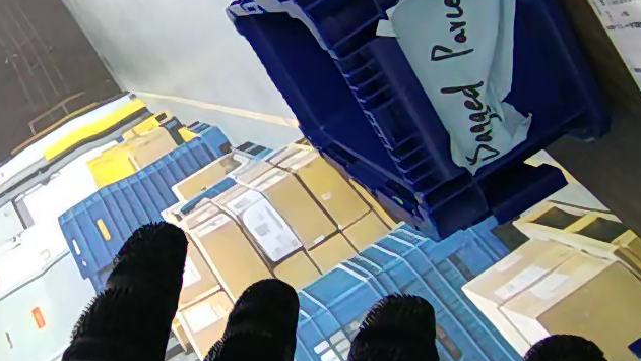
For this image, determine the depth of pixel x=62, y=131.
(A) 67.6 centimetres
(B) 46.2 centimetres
A
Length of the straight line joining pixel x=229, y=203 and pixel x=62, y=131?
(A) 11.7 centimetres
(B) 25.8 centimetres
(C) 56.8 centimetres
B
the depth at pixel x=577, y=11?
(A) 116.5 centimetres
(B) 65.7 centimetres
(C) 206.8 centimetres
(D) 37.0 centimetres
D
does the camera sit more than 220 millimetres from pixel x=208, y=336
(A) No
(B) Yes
B
